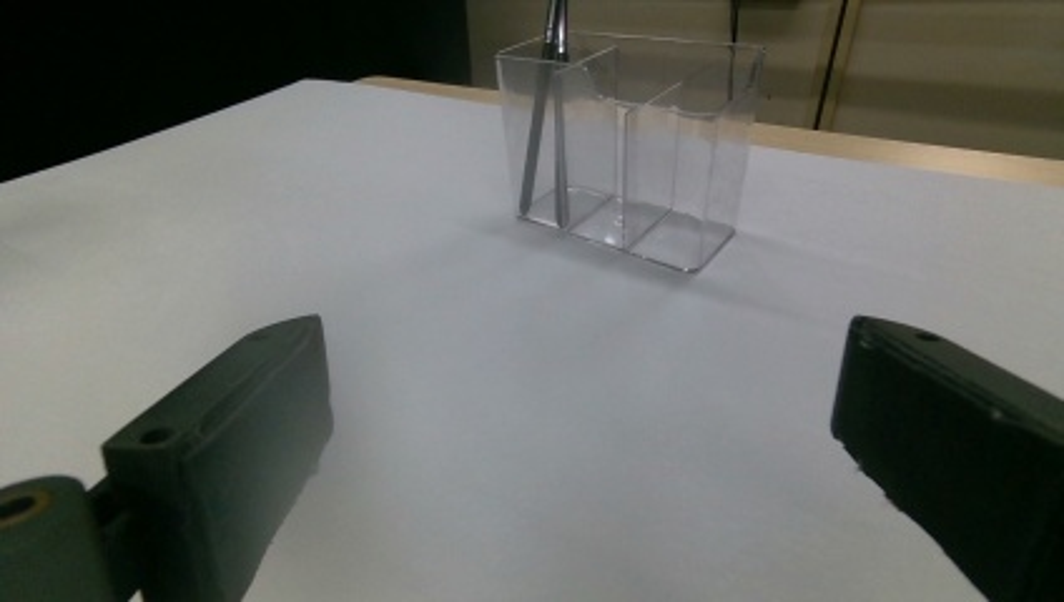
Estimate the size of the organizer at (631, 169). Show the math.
Real span ≈ 13.1 cm
Edge pixels: (508, 140), (746, 160)
Span in pixels = √((746 - 508)² + (160 - 140)²) = 239 px
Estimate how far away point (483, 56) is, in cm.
179.6
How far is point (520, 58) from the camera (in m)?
0.282
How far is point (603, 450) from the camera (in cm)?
20.4
